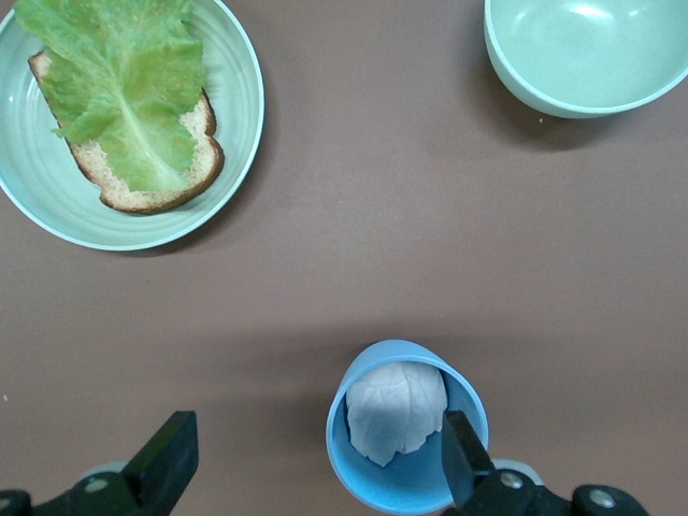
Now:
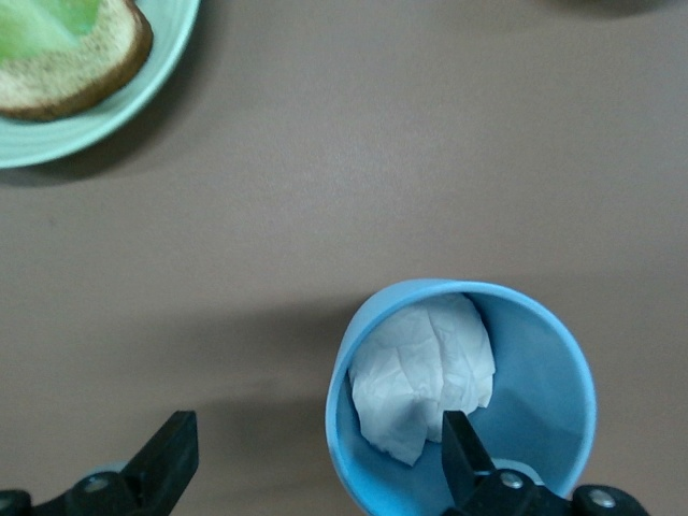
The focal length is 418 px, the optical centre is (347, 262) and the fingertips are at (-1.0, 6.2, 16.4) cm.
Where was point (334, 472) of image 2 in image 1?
[330, 465]
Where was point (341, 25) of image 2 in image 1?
[355, 150]
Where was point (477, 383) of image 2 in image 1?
[434, 414]
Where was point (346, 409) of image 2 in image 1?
[341, 425]
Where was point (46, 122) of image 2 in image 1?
[150, 215]
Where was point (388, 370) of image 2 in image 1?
[373, 401]
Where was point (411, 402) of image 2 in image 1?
[387, 424]
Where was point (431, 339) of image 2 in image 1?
[403, 382]
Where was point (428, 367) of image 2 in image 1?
[400, 401]
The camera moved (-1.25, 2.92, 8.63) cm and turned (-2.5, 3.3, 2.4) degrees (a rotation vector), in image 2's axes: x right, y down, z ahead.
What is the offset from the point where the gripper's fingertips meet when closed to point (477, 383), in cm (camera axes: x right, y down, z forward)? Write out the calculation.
In image 1: (434, 414)
Lens distortion: small
With the camera's turn undone = (434, 414) rotated by (2.5, -3.3, -2.4) degrees = (414, 389)
Parallax in x = 414 - 477 = -63 px
Pixels from centre = 414 - 347 = 67 px
Depth = (focal length × move right - pixels from centre × move ahead) / parallax = (418 × (-1.25) - 67 × 8.63) / (-63) = (-522.5 - 578.21) / (-63) = -1100.71 / (-63) = 17.5 cm
Right of the camera = (x - centre x) × depth / focal length = (477 - 347) × 17.5 / 418 = 5.4 cm
Down from the camera = (y - centre y) × depth / focal length = (383 - 262) × 17.5 / 418 = 5.1 cm
Offset = (right, down, depth) - fingertips = (5.4, 5.1, 17.5) - (-1.0, 6.2, 16.4) = (6.4, -1.1, 1.1) cm
If I closed now, would that point be between the fingertips? no
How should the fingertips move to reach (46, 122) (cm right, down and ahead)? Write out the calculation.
In image 1: (150, 215)
Lens distortion: small
With the camera's turn undone = (150, 215) rotated by (2.5, -3.3, -2.4) degrees = (116, 204)
Parallax in y = 204 - 122 = 82 px
Pixels from centre = 204 - 262 = -58 px
Depth = (focal length × move down - pixels from centre × move ahead) / parallax = (418 × 2.92 - (-58) × 8.63) / 82 = (1220.56 - (-500.54)) / 82 = 1721.1 / 82 = 21.0 cm
Right of the camera ≈ -15.3 cm
Down from the camera ≈ -7.2 cm
Offset = (right, down, depth) - fingertips = (-15.3, -7.2, 21.0) - (-1.0, 6.2, 16.4) = (-14.3, -13.4, 4.6) cm
If I closed now, would that point be between the fingertips? no
